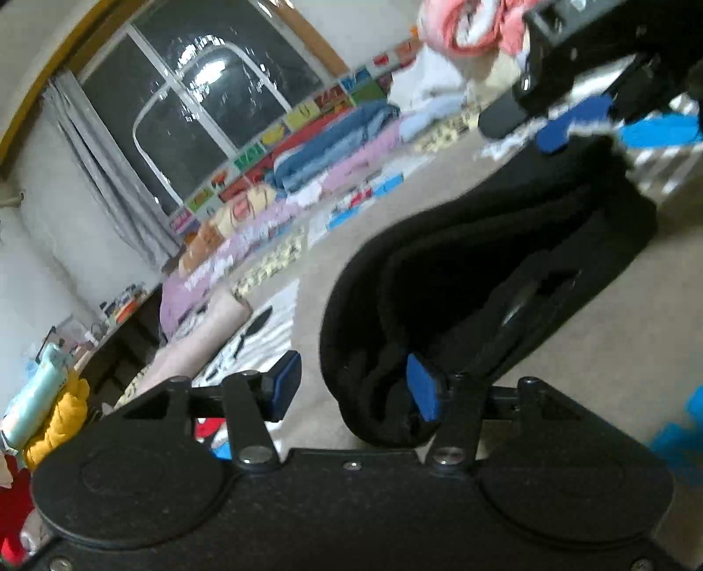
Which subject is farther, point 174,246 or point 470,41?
point 174,246

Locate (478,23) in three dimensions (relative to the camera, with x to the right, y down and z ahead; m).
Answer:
(0.316, -0.651, 0.581)

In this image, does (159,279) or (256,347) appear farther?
(159,279)

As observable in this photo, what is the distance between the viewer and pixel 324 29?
133.5cm

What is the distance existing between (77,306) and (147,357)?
0.632 meters

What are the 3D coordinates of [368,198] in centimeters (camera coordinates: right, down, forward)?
(2.9, -15.4, 58.0)

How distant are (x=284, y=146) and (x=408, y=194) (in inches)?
50.52

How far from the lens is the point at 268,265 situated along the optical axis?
0.707m

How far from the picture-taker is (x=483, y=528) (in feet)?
0.128

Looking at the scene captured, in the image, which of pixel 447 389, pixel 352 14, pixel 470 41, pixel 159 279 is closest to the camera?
pixel 447 389

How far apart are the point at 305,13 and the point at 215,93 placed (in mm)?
654

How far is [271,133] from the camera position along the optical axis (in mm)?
1476

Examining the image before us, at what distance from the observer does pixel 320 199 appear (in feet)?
3.638

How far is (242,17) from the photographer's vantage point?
1.288 metres

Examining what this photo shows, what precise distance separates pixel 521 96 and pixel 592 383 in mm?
110

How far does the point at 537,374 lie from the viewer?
10.7 cm

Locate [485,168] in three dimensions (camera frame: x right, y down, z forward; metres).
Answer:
(0.143, -0.123, 0.316)

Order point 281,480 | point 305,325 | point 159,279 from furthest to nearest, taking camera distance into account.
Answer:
point 159,279, point 305,325, point 281,480

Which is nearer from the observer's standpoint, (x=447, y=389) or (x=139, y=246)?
(x=447, y=389)

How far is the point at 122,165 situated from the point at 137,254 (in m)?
0.533

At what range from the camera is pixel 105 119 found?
4.389 feet

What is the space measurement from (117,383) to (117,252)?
810mm

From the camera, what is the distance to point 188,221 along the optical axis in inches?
62.34
